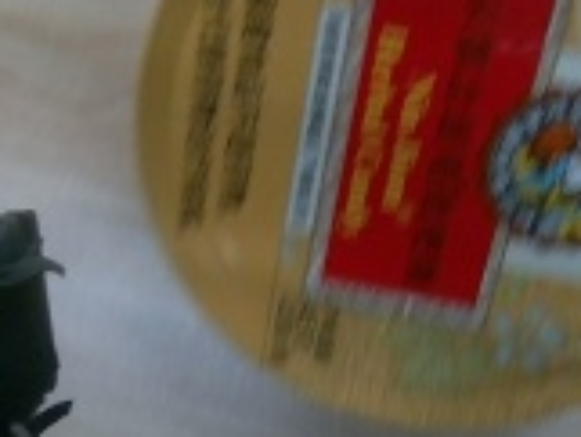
[request] i need the depth for the spot at pixel (153, 95)
a) 4.9 centimeters b) 8.4 centimeters
[reply] b
[request] am i right that the spot at pixel (546, 218) is further from camera than the spot at pixel (1, 182)
a) No b) Yes
[reply] a
[request] how far between the spot at pixel (546, 218) and the spot at pixel (297, 269)
[reply] 2.8 centimeters.
[request] Depth of the spot at pixel (9, 157) from the viewer?
a) 6.0 centimeters b) 3.2 centimeters c) 1.7 centimeters d) 11.3 centimeters
[reply] d
[request] What is the true 3D distance from the spot at pixel (568, 9) to the spot at pixel (9, 157)?
a) 4.1 centimeters b) 7.7 centimeters
[reply] b
[request] Estimate the camera's range to the spot at pixel (297, 269).
a) 19.4 centimeters b) 8.8 centimeters c) 42.7 centimeters
[reply] b
[request] Depth of the spot at pixel (113, 330) from the viewer?
a) 26.3 centimeters b) 12.0 centimeters c) 5.5 centimeters
[reply] b
